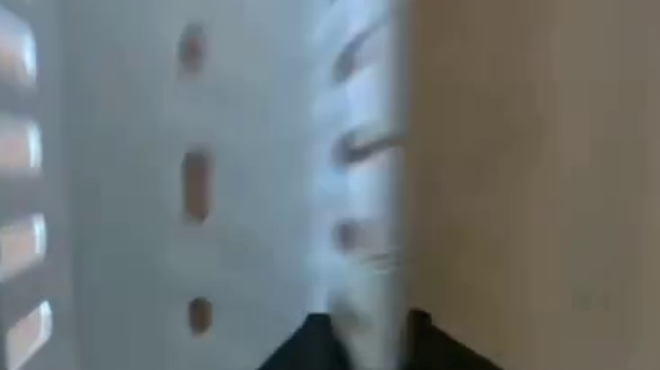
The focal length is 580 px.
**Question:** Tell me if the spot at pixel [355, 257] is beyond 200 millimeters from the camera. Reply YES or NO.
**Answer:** NO

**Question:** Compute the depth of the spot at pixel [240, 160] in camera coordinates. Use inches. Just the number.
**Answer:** 4.2

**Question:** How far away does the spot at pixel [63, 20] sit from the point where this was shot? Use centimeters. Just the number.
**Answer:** 10.1

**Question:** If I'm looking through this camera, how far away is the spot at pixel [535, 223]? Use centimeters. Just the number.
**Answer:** 12.3

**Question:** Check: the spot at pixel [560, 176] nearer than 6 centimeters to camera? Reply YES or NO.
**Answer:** NO

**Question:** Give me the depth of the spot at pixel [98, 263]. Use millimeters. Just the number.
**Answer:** 103

